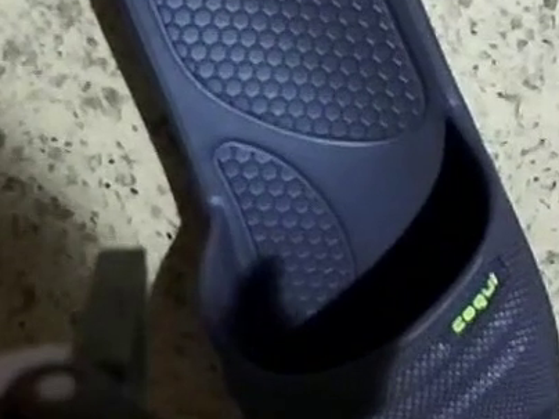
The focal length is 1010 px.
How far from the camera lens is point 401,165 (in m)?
0.327

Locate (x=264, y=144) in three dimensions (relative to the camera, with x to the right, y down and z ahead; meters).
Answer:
(-0.005, -0.021, 0.319)

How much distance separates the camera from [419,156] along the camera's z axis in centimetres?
32.6

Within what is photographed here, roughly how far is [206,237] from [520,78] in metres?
0.119

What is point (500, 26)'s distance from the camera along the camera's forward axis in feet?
1.107

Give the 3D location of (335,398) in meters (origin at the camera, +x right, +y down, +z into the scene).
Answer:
(0.016, 0.054, 0.296)

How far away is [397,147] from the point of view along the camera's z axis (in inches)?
12.79

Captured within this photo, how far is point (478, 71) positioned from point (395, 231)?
0.061 m

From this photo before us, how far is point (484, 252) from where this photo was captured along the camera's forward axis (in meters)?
0.294

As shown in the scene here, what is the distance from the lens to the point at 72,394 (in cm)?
11.0

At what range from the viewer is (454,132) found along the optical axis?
31.9 centimetres

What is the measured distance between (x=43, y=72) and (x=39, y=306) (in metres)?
0.084

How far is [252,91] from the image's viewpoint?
0.313m

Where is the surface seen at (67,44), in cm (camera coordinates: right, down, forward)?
(-6.9, -5.3, 32.3)

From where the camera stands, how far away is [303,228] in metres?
0.330
